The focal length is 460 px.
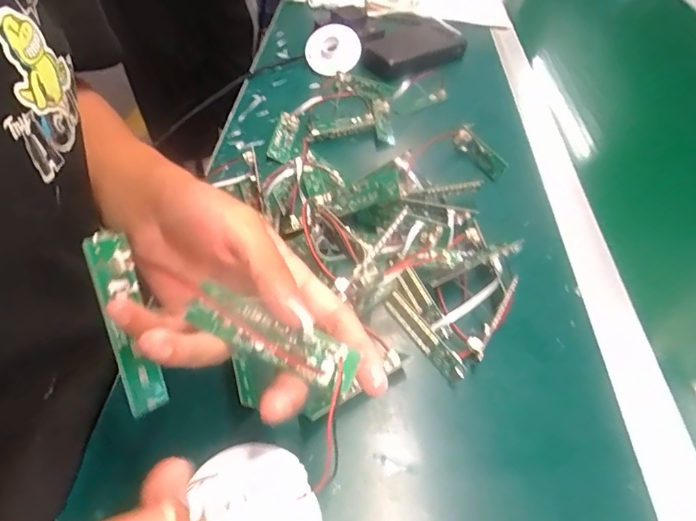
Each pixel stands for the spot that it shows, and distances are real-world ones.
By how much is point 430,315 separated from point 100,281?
0.729ft

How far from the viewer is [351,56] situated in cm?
57.0

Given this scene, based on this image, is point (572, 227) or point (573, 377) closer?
point (573, 377)

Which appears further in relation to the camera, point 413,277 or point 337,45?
point 337,45

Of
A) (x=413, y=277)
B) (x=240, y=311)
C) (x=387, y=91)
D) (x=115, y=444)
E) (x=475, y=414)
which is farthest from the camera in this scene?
(x=387, y=91)

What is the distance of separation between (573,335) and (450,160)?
0.231 metres

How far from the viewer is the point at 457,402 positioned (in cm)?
32.0

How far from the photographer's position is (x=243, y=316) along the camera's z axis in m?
0.214

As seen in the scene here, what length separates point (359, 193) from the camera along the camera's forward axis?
0.372 meters

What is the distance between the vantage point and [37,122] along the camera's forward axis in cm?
21.4

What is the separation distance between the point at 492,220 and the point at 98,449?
363mm

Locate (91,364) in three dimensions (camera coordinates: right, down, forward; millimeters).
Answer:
(-150, 61, 271)

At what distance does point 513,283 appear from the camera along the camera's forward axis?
1.154 feet

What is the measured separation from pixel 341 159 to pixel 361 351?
29.8 centimetres

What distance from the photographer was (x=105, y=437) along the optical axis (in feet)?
0.938

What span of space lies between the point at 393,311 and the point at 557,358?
0.124m

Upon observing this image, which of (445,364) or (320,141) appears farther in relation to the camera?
(320,141)

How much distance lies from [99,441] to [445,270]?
26.6 centimetres

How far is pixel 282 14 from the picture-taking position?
0.753 metres

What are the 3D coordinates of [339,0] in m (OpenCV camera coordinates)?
(-0.013, -0.399, 0.707)

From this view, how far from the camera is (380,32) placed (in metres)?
0.661

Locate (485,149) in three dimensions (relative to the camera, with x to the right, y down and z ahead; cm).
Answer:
(13.6, -11.0, 45.8)

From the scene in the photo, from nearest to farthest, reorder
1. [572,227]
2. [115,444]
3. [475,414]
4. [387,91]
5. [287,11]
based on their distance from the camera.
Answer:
[115,444] < [475,414] < [572,227] < [387,91] < [287,11]
